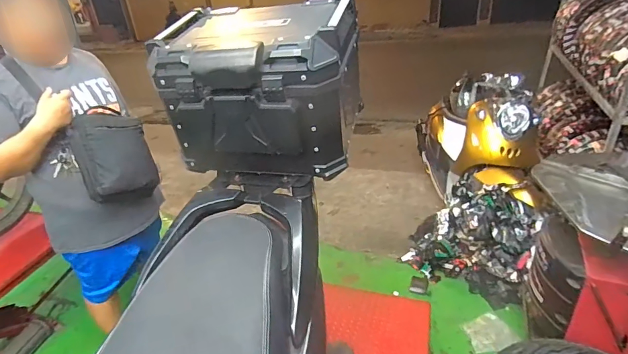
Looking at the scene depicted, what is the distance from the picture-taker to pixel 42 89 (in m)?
1.118

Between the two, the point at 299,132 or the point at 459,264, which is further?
the point at 459,264

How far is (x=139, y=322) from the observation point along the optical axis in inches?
26.82

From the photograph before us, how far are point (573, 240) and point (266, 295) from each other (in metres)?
1.124

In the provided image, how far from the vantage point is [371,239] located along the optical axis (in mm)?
2624

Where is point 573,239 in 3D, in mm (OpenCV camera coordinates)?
(829, 201, 1318)

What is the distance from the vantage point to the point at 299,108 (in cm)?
71.4

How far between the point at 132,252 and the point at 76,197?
0.388 meters

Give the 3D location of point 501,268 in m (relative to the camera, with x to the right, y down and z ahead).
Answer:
(0.913, 0.450, 1.977)

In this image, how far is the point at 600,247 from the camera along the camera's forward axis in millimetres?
1292

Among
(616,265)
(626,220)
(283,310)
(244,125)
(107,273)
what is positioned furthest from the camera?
(107,273)

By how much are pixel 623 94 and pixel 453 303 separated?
3.767 ft

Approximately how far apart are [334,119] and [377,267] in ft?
5.117

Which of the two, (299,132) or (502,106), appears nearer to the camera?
(299,132)

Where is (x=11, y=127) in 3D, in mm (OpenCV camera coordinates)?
(-953, -155, 1091)

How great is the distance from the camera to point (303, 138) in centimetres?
75.0

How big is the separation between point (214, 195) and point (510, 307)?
1.587 m

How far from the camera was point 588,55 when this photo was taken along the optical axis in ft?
6.731

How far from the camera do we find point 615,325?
4.010 feet

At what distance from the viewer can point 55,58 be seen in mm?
1230

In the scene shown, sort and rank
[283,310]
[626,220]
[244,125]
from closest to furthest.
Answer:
[283,310], [244,125], [626,220]

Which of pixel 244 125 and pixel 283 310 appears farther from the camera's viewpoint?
pixel 244 125

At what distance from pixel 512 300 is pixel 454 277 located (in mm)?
263
